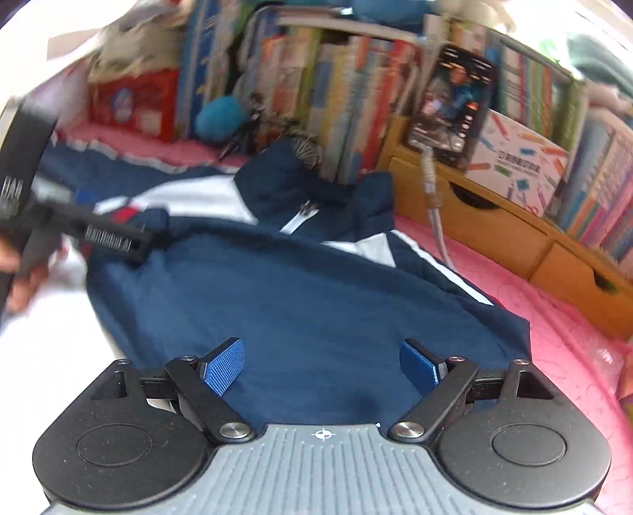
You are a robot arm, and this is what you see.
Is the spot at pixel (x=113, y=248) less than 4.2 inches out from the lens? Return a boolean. False
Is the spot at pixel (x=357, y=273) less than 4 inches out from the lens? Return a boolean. False
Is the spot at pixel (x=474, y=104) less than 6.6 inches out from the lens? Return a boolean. False
